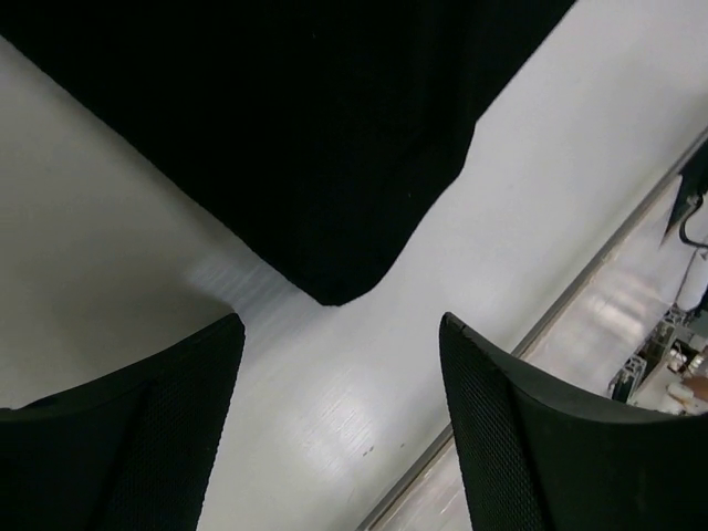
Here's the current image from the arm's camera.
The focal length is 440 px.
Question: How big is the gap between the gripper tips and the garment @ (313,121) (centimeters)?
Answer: 6.5 centimeters

